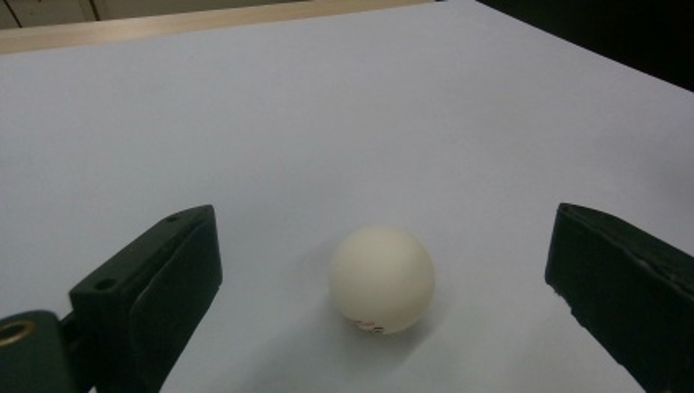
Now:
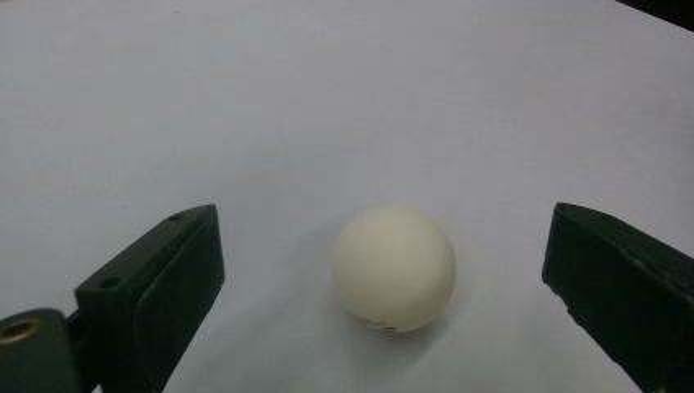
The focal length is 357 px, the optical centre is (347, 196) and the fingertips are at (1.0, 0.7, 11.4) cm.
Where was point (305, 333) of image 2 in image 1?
[301, 337]
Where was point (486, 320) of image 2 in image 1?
[466, 326]
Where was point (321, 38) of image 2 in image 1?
[319, 81]
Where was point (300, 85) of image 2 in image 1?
[299, 123]
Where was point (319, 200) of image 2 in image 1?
[315, 223]
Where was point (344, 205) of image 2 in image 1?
[338, 227]
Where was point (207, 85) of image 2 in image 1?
[215, 121]
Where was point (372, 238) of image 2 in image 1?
[363, 251]
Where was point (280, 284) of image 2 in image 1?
[279, 295]
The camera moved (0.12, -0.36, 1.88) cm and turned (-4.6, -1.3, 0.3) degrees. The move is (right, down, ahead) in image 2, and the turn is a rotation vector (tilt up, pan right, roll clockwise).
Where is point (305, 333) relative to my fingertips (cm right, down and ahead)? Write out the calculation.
In image 1: (301, 337)
Lens distortion: small
Without the rotation = (301, 337) rotated by (4.6, 1.3, -0.3) degrees = (311, 305)
Shift in y = 305 - 333 = -28 px
Pixels from centre = 305 - 196 = 109 px
Depth = (focal length * move down - pixels from centre * move ahead) / shift = (357 * (-0.36) - 109 * 1.88) / (-28) = (-128.52 - 204.92) / (-28) = -333.44 / (-28) = 11.9 cm
Right of the camera = (x - centre x) * depth / focal length = (305 - 347) * 11.9 / 357 = -1.4 cm
Down from the camera = (y - centre y) * depth / focal length = (333 - 196) * 11.9 / 357 = 4.6 cm
Offset = (right, down, depth) - fingertips = (-1.4, 4.6, 11.9) - (1.0, 0.7, 11.4) = (-2.4, 3.9, 0.5) cm
Would the fingertips close on that exact spot? no
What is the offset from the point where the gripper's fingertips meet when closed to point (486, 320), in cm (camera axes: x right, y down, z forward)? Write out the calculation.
In image 1: (466, 326)
Lens distortion: small
Without the rotation = (466, 326) rotated by (4.6, 1.3, -0.3) degrees = (473, 295)
Shift in y = 295 - 320 = -25 px
Pixels from centre = 295 - 196 = 99 px
Depth = (focal length * move down - pixels from centre * move ahead) / shift = (357 * (-0.36) - 99 * 1.88) / (-25) = (-128.52 - 186.12) / (-25) = -314.64 / (-25) = 12.6 cm
Right of the camera = (x - centre x) * depth / focal length = (486 - 347) * 12.6 / 357 = 4.9 cm
Down from the camera = (y - centre y) * depth / focal length = (320 - 196) * 12.6 / 357 = 4.4 cm
Offset = (right, down, depth) - fingertips = (4.9, 4.4, 12.6) - (1.0, 0.7, 11.4) = (3.9, 3.7, 1.2) cm
Would the fingertips close on that exact spot? no
